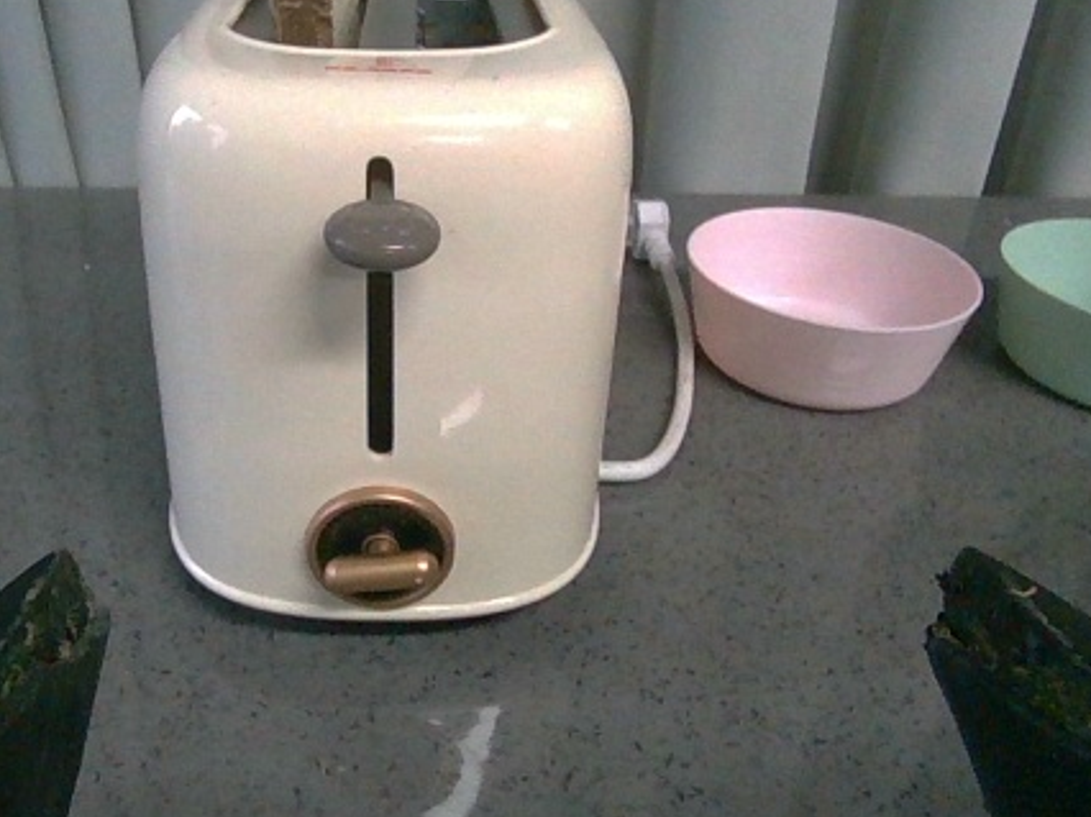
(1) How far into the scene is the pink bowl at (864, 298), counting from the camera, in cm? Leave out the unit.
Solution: 46.8
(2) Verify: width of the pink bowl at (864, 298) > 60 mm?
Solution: yes
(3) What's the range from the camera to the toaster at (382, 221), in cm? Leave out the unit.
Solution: 21.0
